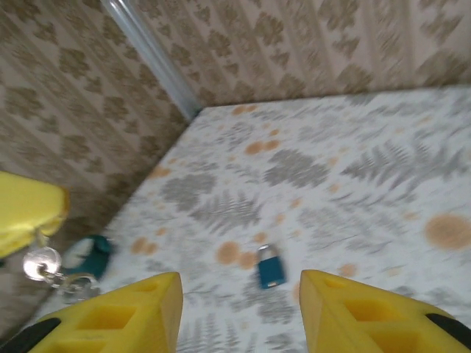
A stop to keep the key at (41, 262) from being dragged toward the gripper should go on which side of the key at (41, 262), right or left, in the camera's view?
right

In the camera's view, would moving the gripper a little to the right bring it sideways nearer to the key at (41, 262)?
no

